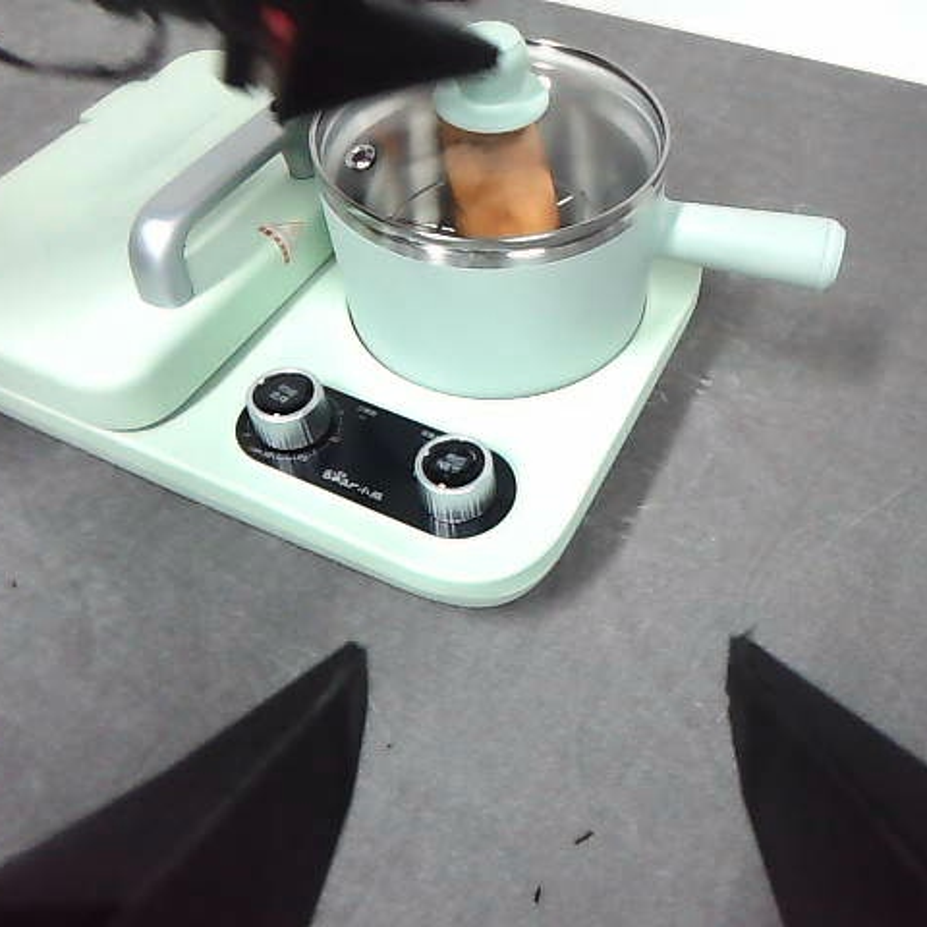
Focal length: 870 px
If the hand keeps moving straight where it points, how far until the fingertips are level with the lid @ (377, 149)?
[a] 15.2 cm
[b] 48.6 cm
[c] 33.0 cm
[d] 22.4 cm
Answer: [c]
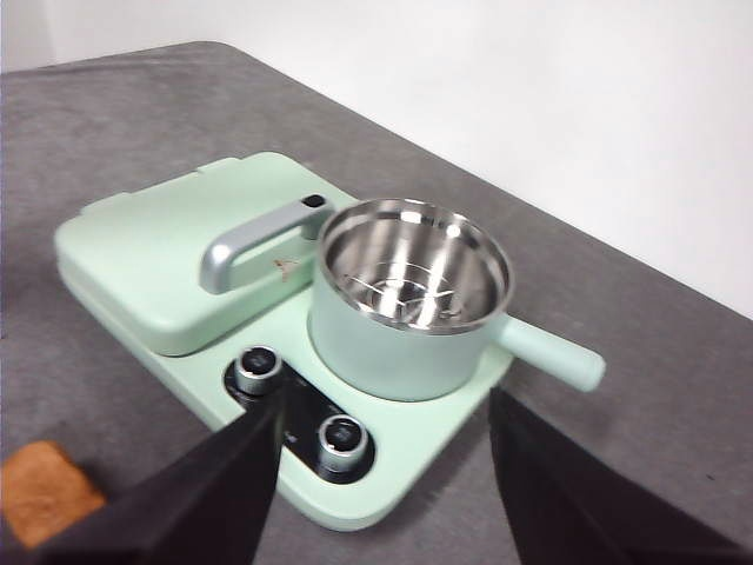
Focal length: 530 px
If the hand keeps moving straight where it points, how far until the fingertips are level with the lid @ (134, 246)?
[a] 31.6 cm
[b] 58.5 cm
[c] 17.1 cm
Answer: [a]
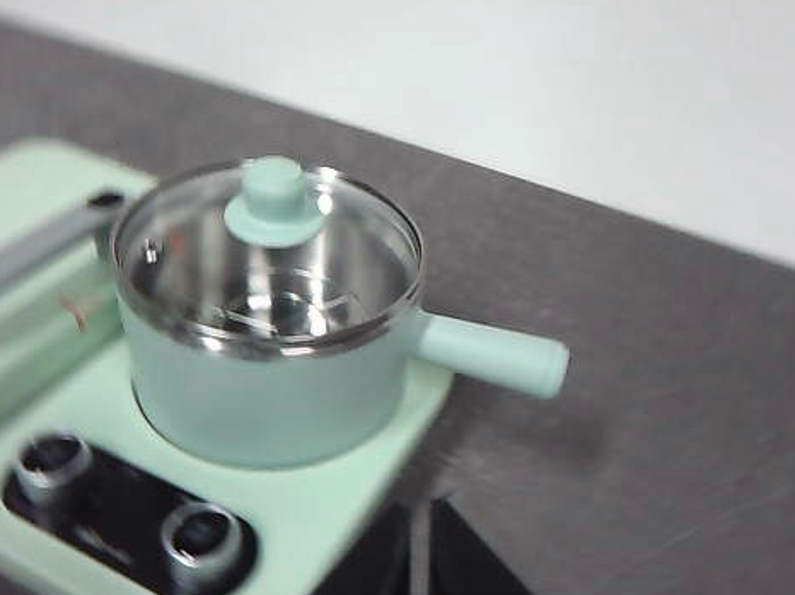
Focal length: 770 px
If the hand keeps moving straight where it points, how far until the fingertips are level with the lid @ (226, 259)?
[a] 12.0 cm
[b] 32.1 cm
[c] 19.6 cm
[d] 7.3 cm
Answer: [b]
